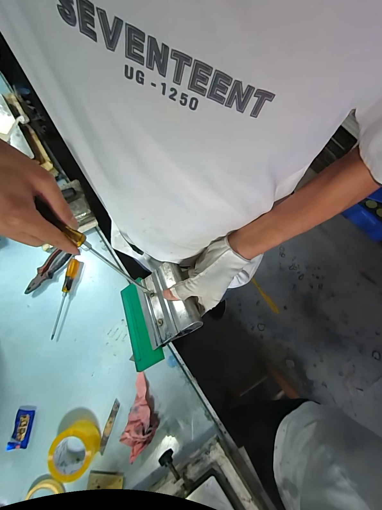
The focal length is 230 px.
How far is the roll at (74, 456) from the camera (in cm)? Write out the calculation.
Edges: (91, 421), (55, 479)
Real size across the line of sight ~ 17.3 cm
Apparent size = sqrt((91 - 55)**2 + (479 - 421)**2) = 68 px
Depth = focal length * real size / apparent size = 230 * 17.3 / 68 = 58.5 cm
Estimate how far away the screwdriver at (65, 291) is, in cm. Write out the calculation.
Edges: (75, 258), (52, 340)
Real size across the line of sight ~ 26.0 cm
Apparent size = sqrt((75 - 52)**2 + (340 - 258)**2) = 85 px
Depth = focal length * real size / apparent size = 230 * 26.0 / 85 = 70.4 cm
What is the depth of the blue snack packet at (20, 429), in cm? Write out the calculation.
Edges: (29, 407), (15, 449)
Real size across the line of sight ~ 11.8 cm
Apparent size = sqrt((29 - 15)**2 + (449 - 407)**2) = 44 px
Depth = focal length * real size / apparent size = 230 * 11.8 / 44 = 61.7 cm
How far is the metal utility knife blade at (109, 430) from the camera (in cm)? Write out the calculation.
Edges: (117, 399), (99, 453)
Real size across the line of sight ~ 15.1 cm
Apparent size = sqrt((117 - 99)**2 + (453 - 399)**2) = 57 px
Depth = focal length * real size / apparent size = 230 * 15.1 / 57 = 60.9 cm
